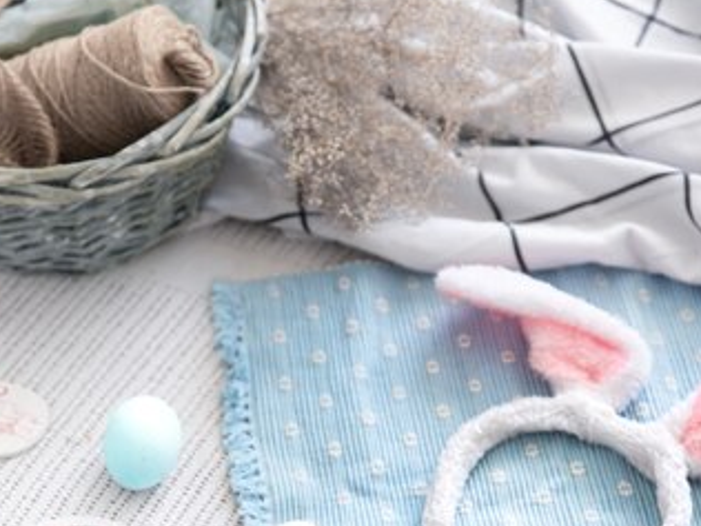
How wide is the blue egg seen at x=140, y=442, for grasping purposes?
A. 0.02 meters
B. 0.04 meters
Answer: B.
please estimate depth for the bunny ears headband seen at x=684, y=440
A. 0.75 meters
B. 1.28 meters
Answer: B.
